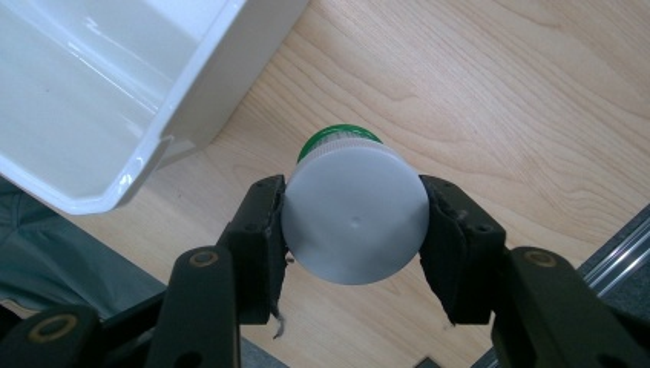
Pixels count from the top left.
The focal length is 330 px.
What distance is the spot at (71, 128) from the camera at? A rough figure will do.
Approx. 19 cm.
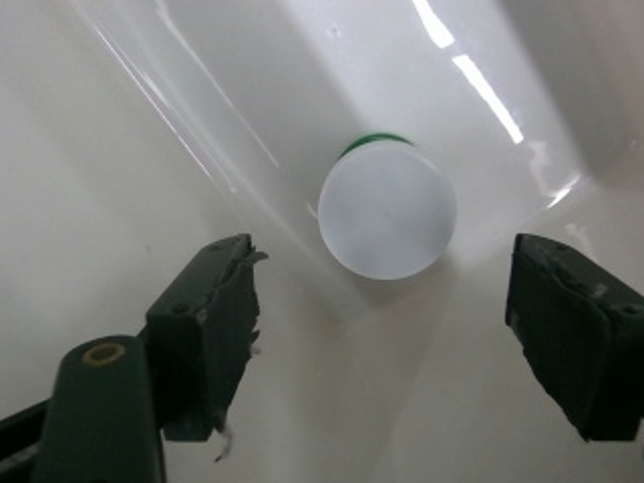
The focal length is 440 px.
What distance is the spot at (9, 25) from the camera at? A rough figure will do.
Approx. 14 cm.
